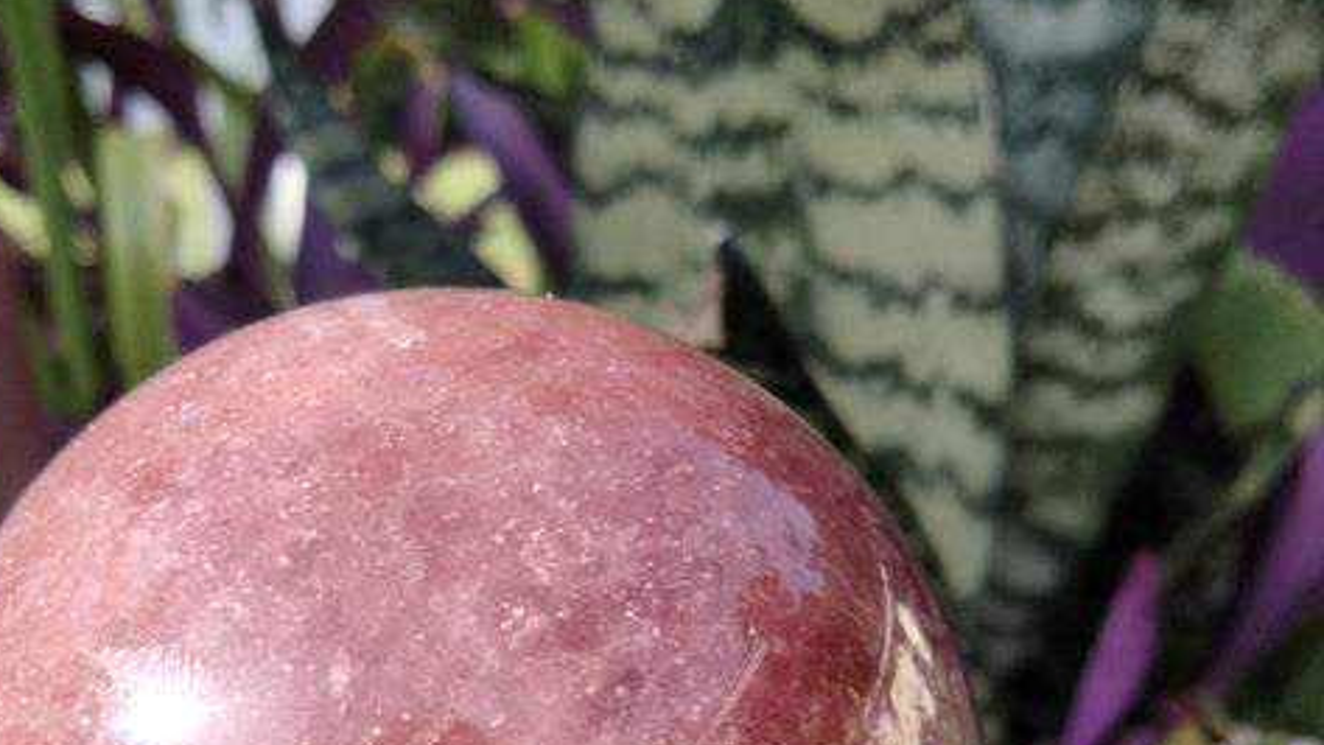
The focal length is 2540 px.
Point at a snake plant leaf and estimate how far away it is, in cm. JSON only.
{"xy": [359, 180], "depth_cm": 33.6}
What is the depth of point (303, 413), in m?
0.234
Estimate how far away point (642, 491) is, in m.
0.230
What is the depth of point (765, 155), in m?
0.329
